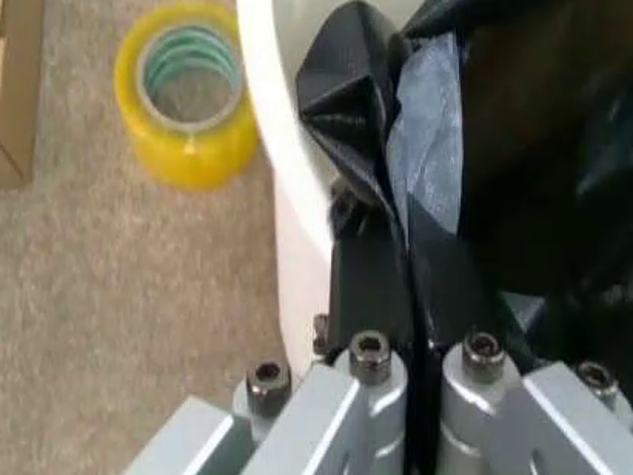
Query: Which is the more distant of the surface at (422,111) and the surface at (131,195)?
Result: the surface at (131,195)
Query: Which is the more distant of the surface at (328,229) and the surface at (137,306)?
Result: the surface at (137,306)
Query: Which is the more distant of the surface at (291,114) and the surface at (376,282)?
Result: the surface at (291,114)
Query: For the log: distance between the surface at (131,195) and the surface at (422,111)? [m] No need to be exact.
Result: 0.35 m
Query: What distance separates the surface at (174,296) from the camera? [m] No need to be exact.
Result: 0.41 m
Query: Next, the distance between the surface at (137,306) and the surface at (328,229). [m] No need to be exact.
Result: 0.30 m
